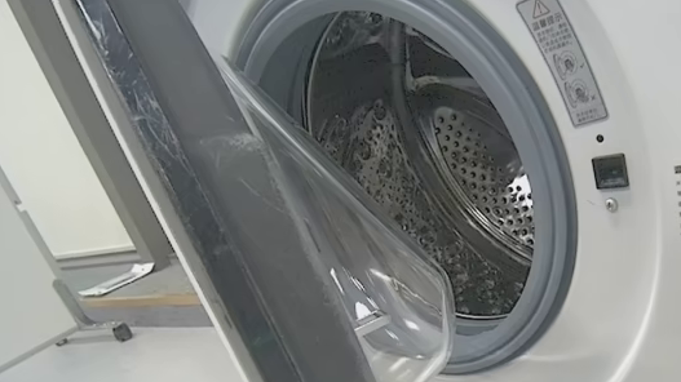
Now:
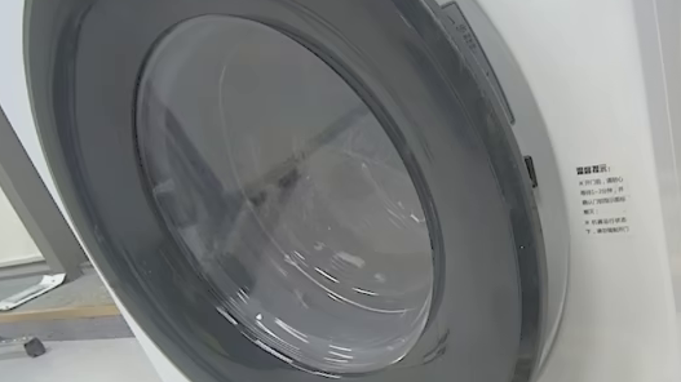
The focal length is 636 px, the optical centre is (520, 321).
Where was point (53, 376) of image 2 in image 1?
[139, 360]
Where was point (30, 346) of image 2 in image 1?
[118, 330]
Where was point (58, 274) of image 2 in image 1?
[148, 263]
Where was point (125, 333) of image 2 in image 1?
[206, 322]
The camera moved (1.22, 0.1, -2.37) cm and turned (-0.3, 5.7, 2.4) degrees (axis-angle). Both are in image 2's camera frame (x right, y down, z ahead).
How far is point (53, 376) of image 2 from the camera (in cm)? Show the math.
Same point in image 1: (139, 360)
Lens distortion: small
With the camera's turn undone = (139, 360) rotated by (0.3, -5.7, -2.4) degrees = (50, 378)
Shift in x = 50 − 53 = -3 px, too small to triangulate
Estimated depth ≈ 165.7 cm
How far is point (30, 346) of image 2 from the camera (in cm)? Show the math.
Same point in image 1: (118, 330)
Lens distortion: small
With the camera's turn undone = (118, 330) rotated by (0.3, -5.7, -2.4) degrees = (24, 347)
Shift in x = 24 − 30 = -6 px, too small to triangulate
Estimated depth ≈ 182.8 cm
